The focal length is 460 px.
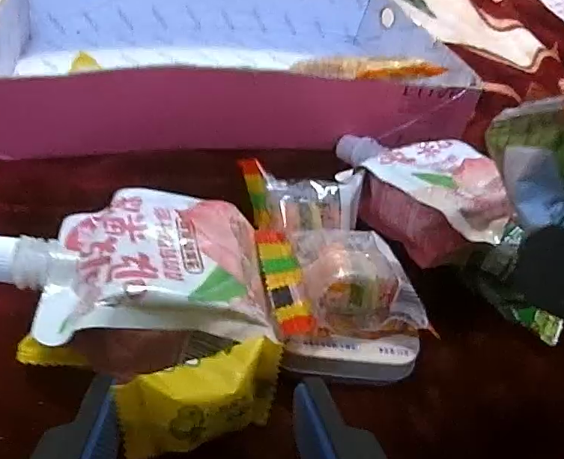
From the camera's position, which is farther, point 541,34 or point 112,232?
point 541,34

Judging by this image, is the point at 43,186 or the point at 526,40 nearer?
the point at 43,186

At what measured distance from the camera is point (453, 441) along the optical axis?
0.452 feet

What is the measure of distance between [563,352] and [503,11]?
0.680 metres

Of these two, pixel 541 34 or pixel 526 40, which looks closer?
pixel 526 40

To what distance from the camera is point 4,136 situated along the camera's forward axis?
18.0 cm

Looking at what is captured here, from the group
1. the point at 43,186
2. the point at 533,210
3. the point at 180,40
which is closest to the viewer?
the point at 533,210

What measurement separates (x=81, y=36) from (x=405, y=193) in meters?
0.268

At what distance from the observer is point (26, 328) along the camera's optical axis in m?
0.136

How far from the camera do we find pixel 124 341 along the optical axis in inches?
4.64

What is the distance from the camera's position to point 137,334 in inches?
4.68

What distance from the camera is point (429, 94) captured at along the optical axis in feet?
0.768

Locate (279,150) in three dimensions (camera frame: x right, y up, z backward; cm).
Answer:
(-0.1, 4.1, -23.5)

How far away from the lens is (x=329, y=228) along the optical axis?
0.581 ft

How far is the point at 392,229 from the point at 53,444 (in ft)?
0.472

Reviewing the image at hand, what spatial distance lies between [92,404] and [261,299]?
0.062 meters

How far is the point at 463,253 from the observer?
0.182 metres

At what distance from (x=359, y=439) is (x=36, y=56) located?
30.4 cm

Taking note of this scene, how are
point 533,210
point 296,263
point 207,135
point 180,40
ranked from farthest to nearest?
point 180,40 → point 207,135 → point 296,263 → point 533,210

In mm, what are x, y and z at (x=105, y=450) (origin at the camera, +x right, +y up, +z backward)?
(-38, -49, -88)

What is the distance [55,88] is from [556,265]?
0.190 meters

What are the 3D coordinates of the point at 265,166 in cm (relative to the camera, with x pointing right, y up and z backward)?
(-0.8, 3.1, -22.3)

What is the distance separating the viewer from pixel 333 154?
24.3 centimetres
